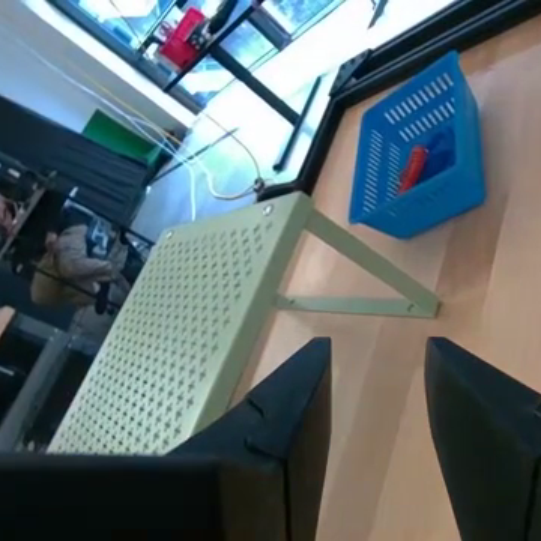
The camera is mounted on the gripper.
Is the blue basket near <426, 113> to the right of the fingers?
Yes
Without touching the camera, which way should the pale green stand near <172, 359> be moved sideways so that it's centred horizontally in the frame?
right
To head to the pale green stand near <172, 359>, should the blue basket near <426, 113> move down or up in the image?
down
hey, quick one: if someone slid the blue basket near <426, 113> over to the pale green stand near <172, 359>, would it be getting closer to the camera or farther from it?
closer
